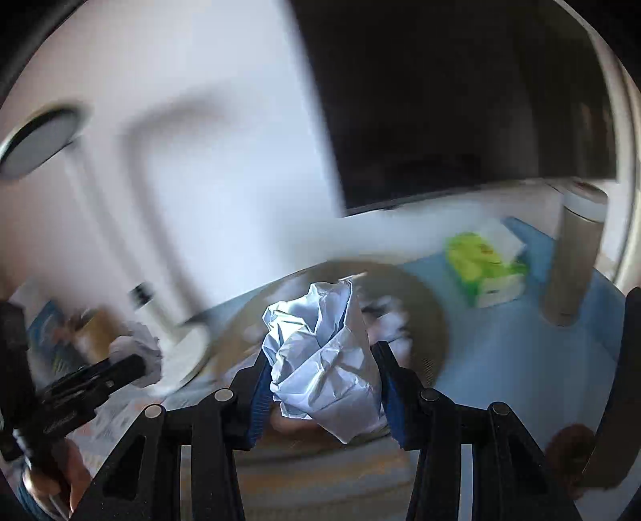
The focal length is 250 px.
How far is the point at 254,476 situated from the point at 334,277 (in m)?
0.288

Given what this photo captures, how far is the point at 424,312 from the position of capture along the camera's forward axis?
0.260m

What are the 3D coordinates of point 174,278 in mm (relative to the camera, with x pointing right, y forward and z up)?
(-287, 413, 10)

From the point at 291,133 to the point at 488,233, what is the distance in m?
0.340

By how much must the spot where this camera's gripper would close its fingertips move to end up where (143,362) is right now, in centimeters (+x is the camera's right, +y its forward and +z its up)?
(-14.9, 2.7, -2.9)

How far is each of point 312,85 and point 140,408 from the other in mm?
532

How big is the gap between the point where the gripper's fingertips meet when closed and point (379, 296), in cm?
19.0

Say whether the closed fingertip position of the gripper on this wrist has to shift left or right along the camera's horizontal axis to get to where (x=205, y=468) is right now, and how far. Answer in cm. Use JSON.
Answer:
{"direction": "left", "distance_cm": 3.0}

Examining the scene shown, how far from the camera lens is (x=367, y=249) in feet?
1.415

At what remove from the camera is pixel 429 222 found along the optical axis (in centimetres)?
41.4

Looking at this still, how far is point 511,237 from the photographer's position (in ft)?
0.886

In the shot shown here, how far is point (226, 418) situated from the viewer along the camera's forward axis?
0.217 ft

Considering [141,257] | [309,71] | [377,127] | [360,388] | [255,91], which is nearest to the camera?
[360,388]

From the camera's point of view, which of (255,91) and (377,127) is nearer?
(377,127)

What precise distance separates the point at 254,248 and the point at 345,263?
0.519 feet

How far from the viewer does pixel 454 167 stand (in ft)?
0.869

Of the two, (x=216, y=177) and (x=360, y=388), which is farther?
(x=216, y=177)

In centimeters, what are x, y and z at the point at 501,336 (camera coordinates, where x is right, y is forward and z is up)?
(23.8, 26.2, -7.1)

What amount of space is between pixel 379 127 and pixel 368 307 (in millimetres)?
213

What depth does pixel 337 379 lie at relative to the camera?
0.292 feet

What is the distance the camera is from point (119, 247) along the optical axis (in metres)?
0.292

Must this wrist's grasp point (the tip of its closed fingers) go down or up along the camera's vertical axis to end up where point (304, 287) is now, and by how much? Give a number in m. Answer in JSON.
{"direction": "up", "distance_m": 0.031}

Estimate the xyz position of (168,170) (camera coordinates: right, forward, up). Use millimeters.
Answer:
(-246, 308, 179)

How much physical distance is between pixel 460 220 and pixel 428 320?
0.278 meters

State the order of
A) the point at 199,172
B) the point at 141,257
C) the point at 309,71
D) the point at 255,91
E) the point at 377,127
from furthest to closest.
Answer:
the point at 141,257 → the point at 199,172 → the point at 255,91 → the point at 377,127 → the point at 309,71

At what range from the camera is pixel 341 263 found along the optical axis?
1.196 feet
